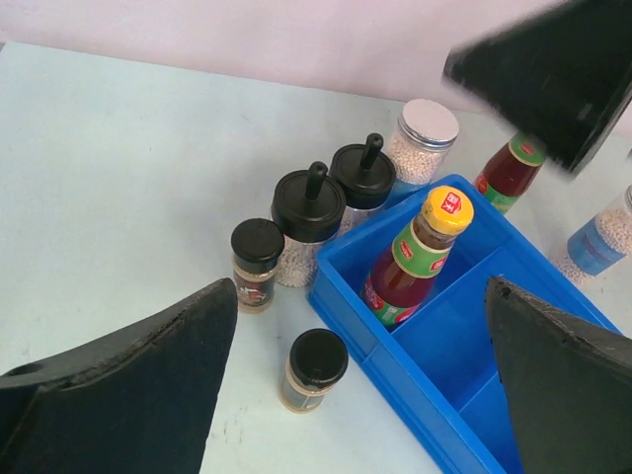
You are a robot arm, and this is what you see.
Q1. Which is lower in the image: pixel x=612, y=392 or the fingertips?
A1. pixel x=612, y=392

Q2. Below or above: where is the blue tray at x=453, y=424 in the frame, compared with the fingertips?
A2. below

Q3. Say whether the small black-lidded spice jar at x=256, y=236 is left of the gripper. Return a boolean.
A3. true

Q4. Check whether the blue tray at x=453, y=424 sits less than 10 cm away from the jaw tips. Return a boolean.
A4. false

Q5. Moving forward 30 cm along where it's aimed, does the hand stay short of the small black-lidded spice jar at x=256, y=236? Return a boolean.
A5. false

